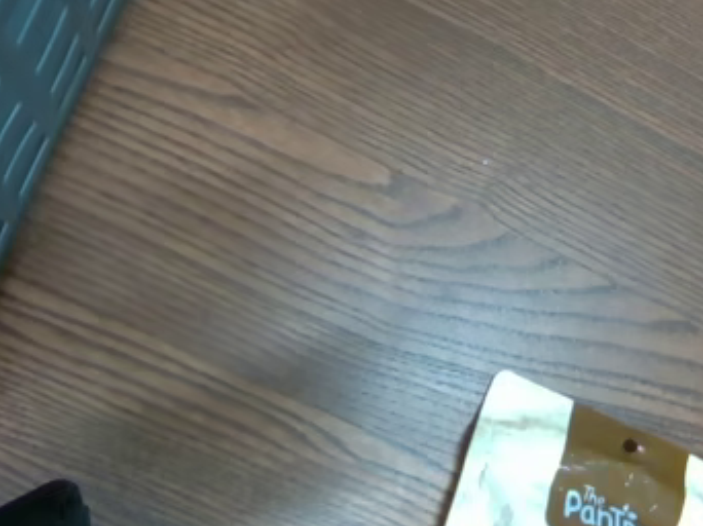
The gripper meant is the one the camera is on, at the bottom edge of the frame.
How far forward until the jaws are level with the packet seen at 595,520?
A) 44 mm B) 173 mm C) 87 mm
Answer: B)
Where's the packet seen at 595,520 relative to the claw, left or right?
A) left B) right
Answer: B)
